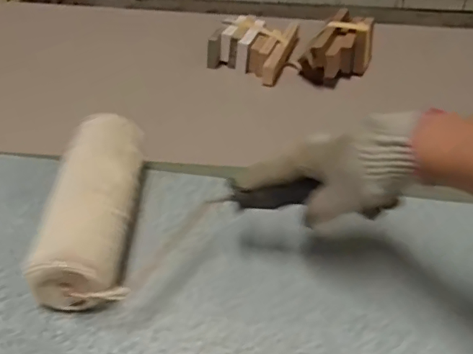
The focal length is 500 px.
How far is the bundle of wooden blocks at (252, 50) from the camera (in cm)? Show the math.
Edges: (212, 34), (288, 57)
True size ≈ 14.7 cm
Apparent size = √((288 - 212)² + (57 - 34)²) = 79 px
Depth = focal length · true size / apparent size = 500 · 14.7 / 79 = 93.0 cm
